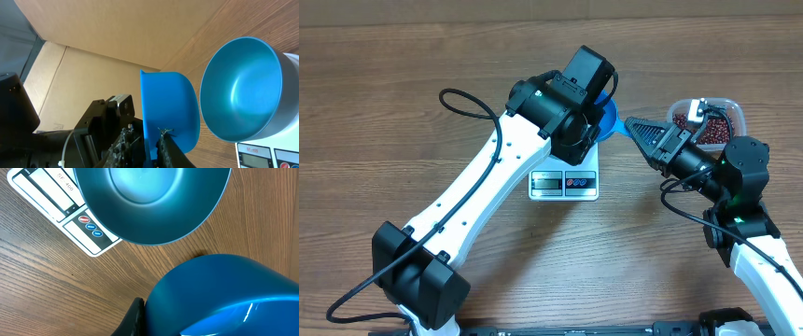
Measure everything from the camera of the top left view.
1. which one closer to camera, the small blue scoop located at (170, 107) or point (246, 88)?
the small blue scoop located at (170, 107)
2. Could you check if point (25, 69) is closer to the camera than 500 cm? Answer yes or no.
yes
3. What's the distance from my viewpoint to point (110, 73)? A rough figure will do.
approx. 95 cm
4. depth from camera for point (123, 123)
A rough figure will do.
approx. 17 cm
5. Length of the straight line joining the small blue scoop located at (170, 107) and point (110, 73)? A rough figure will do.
approx. 87 cm
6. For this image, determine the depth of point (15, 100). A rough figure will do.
approx. 14 cm
